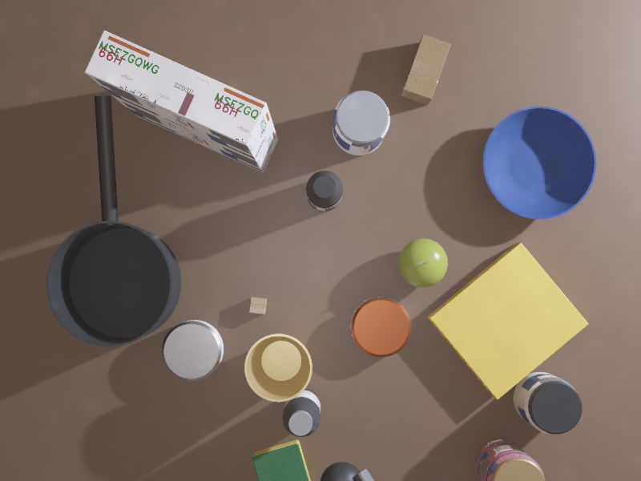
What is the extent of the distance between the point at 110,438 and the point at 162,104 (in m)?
0.533

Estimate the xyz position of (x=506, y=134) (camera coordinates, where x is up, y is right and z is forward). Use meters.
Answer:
(0.153, 0.268, 1.283)

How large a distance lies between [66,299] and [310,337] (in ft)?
1.154

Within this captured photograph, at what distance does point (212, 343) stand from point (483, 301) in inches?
15.23

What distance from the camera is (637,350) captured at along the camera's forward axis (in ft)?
4.237

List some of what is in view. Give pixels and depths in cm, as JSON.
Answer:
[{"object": "can", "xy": [192, 350], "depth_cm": 125.6}, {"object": "pot", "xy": [111, 267], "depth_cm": 129.1}]

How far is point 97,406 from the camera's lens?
1288 millimetres

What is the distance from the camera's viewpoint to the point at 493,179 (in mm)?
1274

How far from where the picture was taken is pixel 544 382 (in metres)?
1.204

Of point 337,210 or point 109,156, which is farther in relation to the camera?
point 337,210

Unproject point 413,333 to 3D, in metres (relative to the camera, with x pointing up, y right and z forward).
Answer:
(-0.134, 0.134, 1.292)

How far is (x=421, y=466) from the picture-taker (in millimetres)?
1286

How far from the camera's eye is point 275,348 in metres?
1.287

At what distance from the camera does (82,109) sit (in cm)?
130.3

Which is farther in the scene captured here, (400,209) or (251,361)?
(400,209)

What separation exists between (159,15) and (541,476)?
83.7 centimetres

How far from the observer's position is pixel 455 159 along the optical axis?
1301 millimetres
